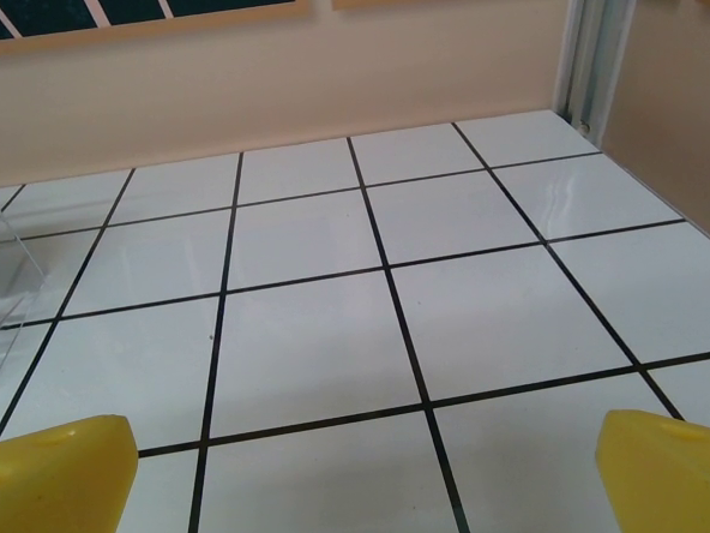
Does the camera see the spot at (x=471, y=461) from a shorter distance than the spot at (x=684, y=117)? yes
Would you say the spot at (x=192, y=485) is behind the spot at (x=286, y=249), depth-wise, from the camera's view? no
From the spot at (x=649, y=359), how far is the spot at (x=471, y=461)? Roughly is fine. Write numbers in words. ten centimetres
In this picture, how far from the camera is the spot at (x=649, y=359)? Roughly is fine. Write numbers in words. twenty-two centimetres
